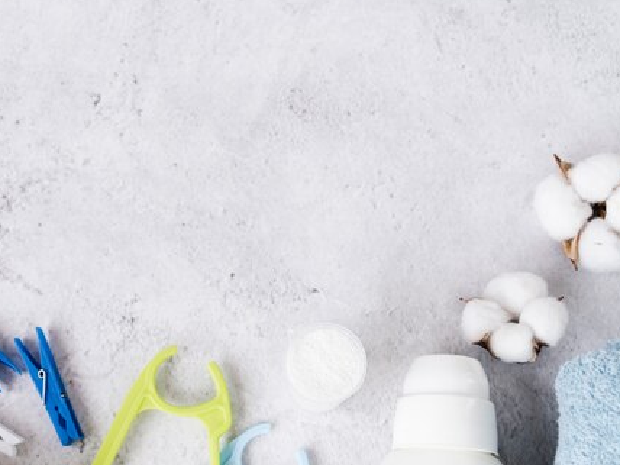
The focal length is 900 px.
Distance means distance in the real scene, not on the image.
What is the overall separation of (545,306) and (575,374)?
0.10 meters

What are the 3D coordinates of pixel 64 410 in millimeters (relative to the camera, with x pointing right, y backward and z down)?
(-211, -755, 153)

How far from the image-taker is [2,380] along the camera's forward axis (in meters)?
0.79

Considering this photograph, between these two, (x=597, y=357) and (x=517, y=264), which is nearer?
(x=597, y=357)

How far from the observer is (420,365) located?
0.69 metres

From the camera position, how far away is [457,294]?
2.56ft

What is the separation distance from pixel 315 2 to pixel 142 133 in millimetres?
198

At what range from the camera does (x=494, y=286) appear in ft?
2.50

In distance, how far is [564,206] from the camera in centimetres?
74

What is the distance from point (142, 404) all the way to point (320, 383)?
0.16 meters

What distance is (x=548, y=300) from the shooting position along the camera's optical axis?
0.73m

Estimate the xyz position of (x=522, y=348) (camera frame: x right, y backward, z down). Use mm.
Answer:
(168, -721, 92)

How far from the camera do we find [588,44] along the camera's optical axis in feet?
2.66

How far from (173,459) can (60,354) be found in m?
0.14

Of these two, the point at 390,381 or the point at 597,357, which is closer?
the point at 597,357

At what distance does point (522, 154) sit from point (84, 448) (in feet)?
1.52

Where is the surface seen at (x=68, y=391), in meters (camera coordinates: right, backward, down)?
(-0.21, -0.78, 0.14)

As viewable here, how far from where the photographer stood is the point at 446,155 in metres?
0.80

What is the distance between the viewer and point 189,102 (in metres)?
0.82

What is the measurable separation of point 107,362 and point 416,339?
271mm

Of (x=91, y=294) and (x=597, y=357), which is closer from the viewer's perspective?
(x=597, y=357)
